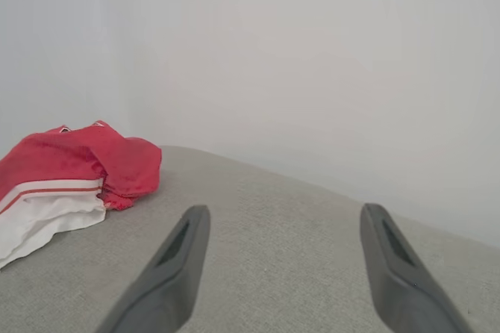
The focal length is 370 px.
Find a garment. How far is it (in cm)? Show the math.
Pixel: (79, 172)
Opposite edges: (33, 134), (81, 228)
Apparent span = √((81 − 33)² + (228 − 134)²) = 106 px
Real span ≈ 11.4 cm
Depth = focal length × real span ÷ apparent span = 370 × 11.4 ÷ 106 = 39.8 cm
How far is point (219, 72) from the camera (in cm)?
71.7
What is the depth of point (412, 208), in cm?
57.3
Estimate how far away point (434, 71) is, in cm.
49.0
